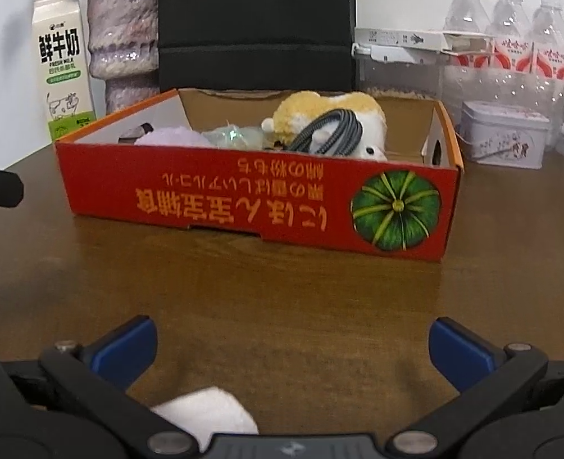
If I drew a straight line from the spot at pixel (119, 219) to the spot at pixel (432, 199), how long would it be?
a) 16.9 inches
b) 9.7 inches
b
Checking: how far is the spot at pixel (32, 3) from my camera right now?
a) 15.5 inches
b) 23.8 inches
b
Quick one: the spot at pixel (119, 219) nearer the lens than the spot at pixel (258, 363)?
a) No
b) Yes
a
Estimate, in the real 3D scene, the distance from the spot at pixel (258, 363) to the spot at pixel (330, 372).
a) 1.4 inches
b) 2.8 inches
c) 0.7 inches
a
